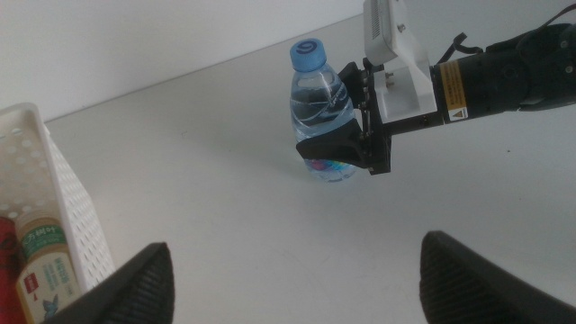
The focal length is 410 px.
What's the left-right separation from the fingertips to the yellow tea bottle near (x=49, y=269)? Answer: 0.220 metres to the left
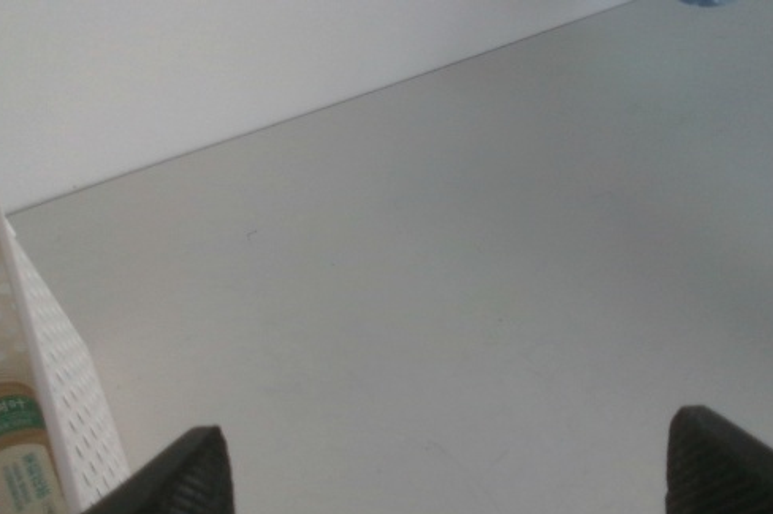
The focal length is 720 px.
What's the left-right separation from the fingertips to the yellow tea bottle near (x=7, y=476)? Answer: 0.224 metres to the left
